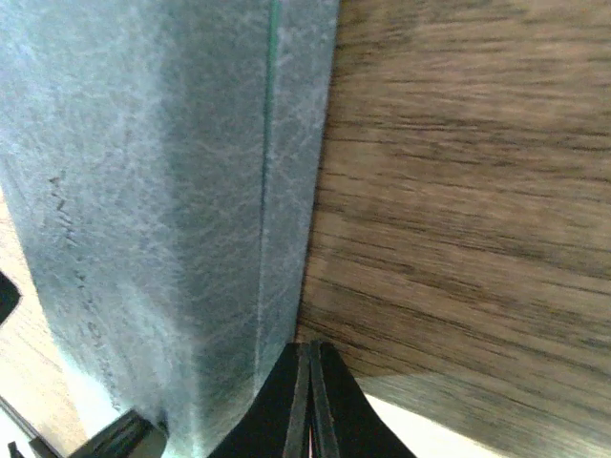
- how far away is point 195,369 from the camera in this shot
- 6.5 cm
- Which is the more distant of point 529,299 and point 342,297?
- Point 342,297
- Which of point 112,395 or point 527,335 is the shorter distance from the camera?
- Point 527,335
- How much distance separates the camera from point 547,409?
- 6.7 cm
- Find the distance between point 305,304 and the camera.
- 9.2 cm
- How far from point 195,369 is point 527,335?
- 5.8 cm
- Could you tell me how far apart point 112,395 and point 529,299 really are?
- 9.8 cm
- Calculate the distance from point 305,304 to point 342,297.
- 1.2 cm
